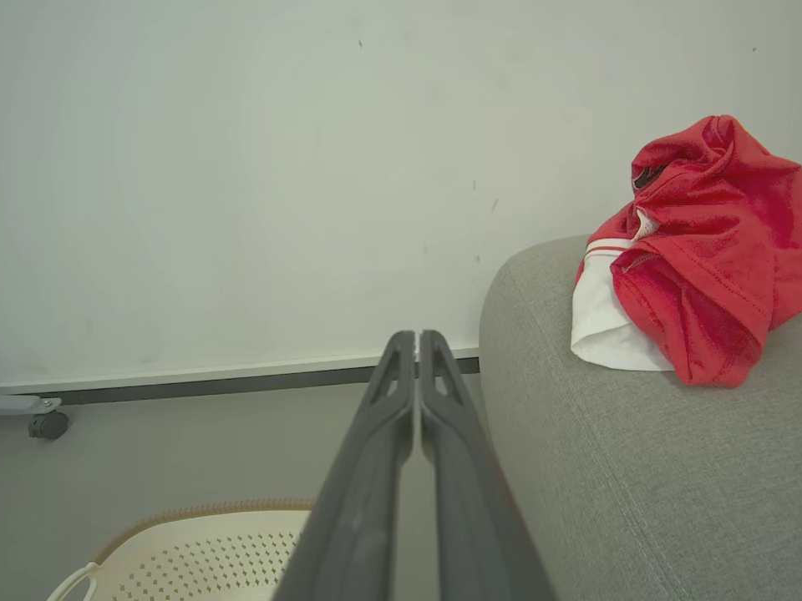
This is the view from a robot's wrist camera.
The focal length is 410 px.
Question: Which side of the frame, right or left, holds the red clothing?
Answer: Right

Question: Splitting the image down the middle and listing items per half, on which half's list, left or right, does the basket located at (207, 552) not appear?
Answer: Right

